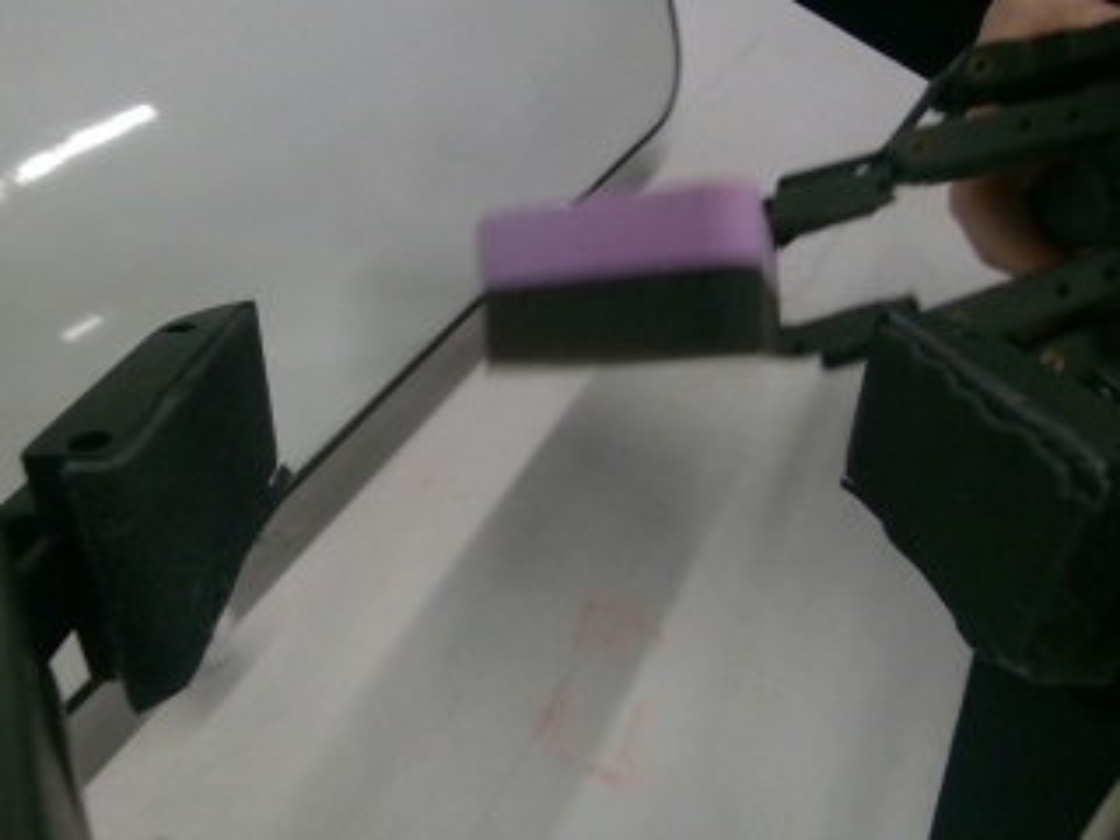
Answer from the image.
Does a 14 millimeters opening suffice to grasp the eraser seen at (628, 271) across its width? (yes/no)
no
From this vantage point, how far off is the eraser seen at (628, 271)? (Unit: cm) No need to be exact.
about 13 centimeters
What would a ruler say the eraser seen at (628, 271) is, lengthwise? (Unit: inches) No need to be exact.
about 2 inches
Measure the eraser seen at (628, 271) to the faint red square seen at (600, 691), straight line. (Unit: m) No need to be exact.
about 0.13 meters
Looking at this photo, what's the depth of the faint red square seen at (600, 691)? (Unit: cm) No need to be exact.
about 21 centimeters
